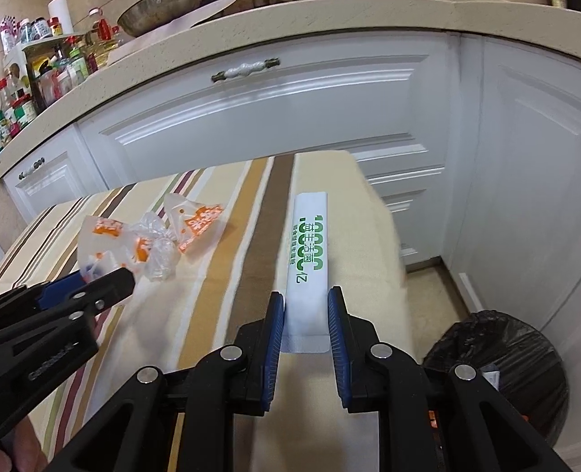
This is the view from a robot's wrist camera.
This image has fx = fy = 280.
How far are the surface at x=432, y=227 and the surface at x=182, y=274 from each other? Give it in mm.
668 millimetres
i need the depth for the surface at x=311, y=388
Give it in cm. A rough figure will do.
14 centimetres
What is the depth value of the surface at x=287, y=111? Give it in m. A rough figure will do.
0.47 metres
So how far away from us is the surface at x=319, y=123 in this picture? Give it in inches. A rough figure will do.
19 inches
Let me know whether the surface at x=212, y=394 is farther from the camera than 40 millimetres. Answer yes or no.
yes
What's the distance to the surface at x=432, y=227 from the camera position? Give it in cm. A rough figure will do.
69 centimetres
